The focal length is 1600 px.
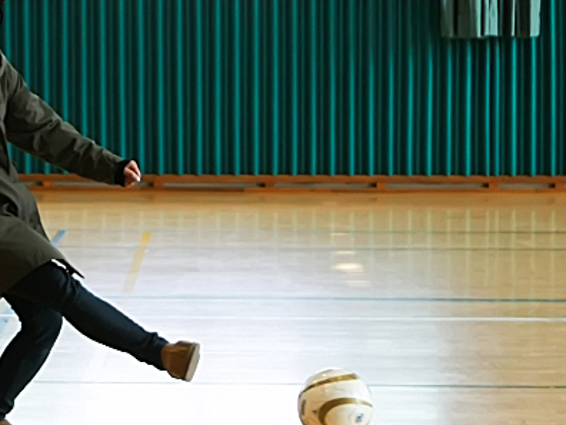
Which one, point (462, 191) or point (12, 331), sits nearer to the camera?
point (12, 331)

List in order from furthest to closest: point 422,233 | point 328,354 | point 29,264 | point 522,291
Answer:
1. point 422,233
2. point 522,291
3. point 328,354
4. point 29,264

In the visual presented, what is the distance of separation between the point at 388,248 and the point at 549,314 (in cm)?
190

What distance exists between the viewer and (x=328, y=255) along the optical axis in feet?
26.1

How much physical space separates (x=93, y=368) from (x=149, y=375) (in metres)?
0.22

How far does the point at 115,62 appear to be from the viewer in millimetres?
10761

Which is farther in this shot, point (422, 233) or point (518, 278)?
point (422, 233)

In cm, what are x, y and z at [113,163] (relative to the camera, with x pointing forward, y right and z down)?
(426, -45, -13)

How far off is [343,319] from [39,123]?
2.24 meters

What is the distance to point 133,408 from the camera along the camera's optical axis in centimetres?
481

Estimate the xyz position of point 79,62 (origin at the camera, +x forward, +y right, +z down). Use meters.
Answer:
(10.76, -1.38, -1.02)

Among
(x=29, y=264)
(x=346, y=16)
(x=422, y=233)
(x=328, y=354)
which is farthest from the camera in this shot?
(x=346, y=16)

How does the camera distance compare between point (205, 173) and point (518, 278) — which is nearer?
point (518, 278)

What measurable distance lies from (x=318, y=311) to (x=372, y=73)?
181 inches

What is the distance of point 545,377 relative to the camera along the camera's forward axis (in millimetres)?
5336

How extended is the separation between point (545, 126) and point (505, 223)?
1790 millimetres

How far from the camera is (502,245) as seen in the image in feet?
27.7

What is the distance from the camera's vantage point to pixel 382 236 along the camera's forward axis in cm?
872

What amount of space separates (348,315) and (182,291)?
872 millimetres

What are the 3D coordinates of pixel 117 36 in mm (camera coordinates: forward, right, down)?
(10741, -1115, -1190)

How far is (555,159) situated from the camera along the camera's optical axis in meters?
10.9

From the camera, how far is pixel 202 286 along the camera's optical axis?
700cm

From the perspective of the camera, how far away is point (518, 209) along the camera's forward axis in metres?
9.99
